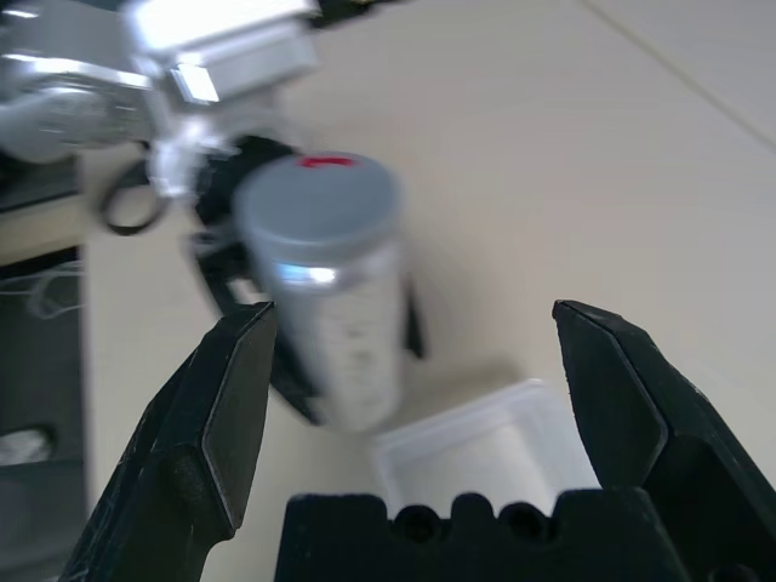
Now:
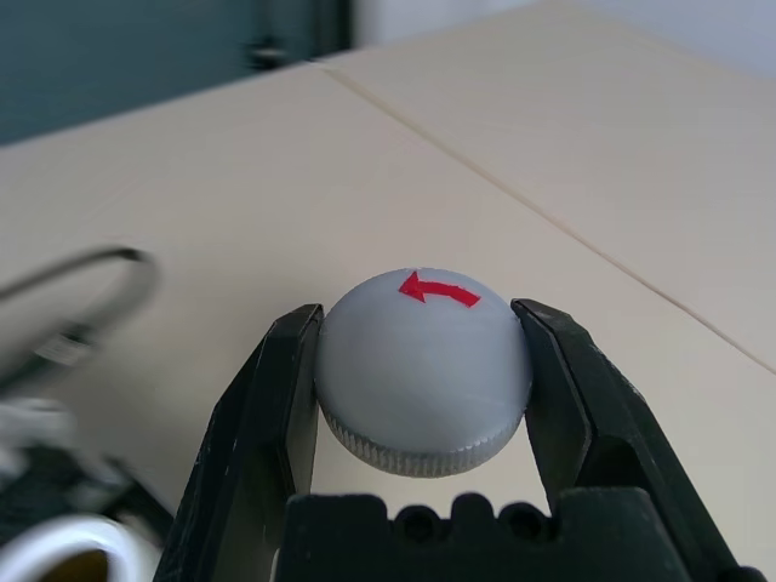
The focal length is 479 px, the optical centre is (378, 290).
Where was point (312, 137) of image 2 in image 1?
[520, 40]
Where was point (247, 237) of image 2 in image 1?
[443, 118]
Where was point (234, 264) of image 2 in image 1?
[427, 139]
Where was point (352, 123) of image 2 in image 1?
[564, 32]
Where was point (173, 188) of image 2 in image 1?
[380, 67]
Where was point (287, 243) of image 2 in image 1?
[481, 130]
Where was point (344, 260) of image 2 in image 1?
[535, 154]
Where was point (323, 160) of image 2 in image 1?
[528, 63]
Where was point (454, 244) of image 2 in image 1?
[656, 161]
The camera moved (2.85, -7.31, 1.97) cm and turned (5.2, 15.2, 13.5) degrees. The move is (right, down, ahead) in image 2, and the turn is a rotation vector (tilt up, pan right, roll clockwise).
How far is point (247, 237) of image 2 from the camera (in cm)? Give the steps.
Same point in image 1: (443, 118)
Lens distortion: small
Corrected for the turn = (443, 118) rotated by (-5.2, -15.2, -13.5) degrees = (280, 169)
Parallax in y = 169 − 237 = -68 px
Pixels from centre = 169 − 290 = -121 px
Depth = (focal length × move down − pixels from centre × move ahead) / parallax = (479 × (-7.31) − (-121) × 1.97) / (-68) = (-3501.49 − (-238.37)) / (-68) = -3263.12 / (-68) = 48.0 cm
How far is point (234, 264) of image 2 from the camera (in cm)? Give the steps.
Same point in image 1: (427, 139)
Lens distortion: small
Corrected for the turn = (427, 139) rotated by (-5.2, -15.2, -13.5) degrees = (269, 191)
Parallax in y = 191 − 264 = -73 px
Pixels from centre = 191 − 290 = -99 px
Depth = (focal length × move down − pixels from centre × move ahead) / parallax = (479 × (-7.31) − (-99) × 1.97) / (-73) = (-3501.49 − (-195.03)) / (-73) = -3306.46 / (-73) = 45.3 cm
